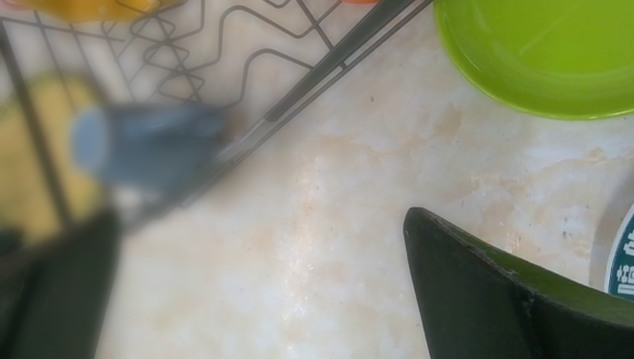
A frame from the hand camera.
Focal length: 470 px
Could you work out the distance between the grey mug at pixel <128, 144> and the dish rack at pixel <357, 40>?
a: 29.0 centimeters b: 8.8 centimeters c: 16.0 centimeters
c
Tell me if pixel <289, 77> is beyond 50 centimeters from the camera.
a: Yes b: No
b
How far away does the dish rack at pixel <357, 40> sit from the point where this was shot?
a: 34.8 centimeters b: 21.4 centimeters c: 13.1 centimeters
b
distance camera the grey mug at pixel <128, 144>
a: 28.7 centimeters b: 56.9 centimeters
a
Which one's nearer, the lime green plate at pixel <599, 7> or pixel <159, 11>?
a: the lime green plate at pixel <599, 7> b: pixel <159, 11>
a
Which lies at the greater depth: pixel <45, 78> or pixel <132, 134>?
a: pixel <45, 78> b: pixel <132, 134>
a
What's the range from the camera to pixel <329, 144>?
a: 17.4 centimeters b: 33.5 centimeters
b
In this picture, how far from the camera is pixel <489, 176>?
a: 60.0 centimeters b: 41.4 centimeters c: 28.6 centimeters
c
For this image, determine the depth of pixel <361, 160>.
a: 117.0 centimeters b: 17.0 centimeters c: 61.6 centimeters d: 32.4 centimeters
d
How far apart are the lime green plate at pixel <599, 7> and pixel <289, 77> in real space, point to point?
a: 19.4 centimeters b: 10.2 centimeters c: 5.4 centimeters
a
